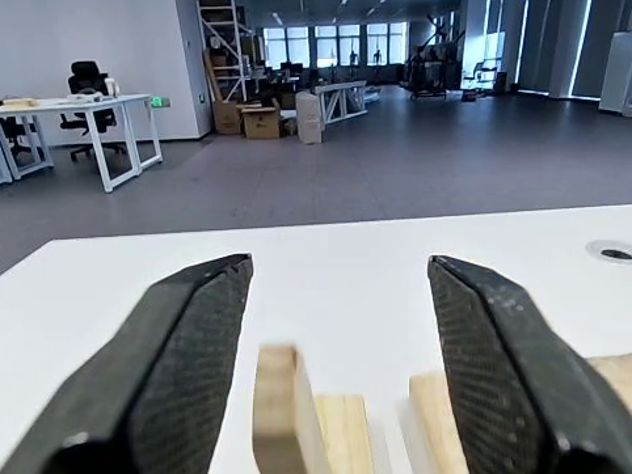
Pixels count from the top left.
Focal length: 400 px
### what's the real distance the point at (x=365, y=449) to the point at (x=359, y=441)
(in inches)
It comes to 0.2 inches.

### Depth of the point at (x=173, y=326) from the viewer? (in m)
Its depth is about 0.064 meters.

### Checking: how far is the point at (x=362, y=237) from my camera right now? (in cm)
Somewhere near 50.2 centimeters.

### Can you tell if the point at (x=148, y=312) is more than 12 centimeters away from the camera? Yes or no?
No.

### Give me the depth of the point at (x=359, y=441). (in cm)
Approximately 20.1 centimeters.

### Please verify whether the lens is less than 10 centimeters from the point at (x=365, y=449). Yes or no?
No.

